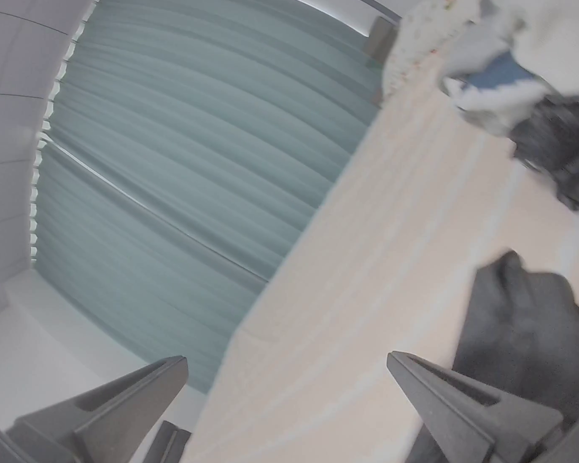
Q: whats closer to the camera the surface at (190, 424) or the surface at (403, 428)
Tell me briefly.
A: Going with the surface at (403, 428).
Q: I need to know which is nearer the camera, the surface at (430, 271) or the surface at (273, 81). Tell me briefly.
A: Pretty sure it's the surface at (430, 271).
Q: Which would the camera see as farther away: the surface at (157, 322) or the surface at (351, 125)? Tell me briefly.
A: The surface at (157, 322) is more distant.
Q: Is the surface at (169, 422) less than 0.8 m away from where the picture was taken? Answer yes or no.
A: No.
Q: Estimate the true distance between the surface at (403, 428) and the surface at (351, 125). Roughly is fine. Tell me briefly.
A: Estimated: 1.4 m.
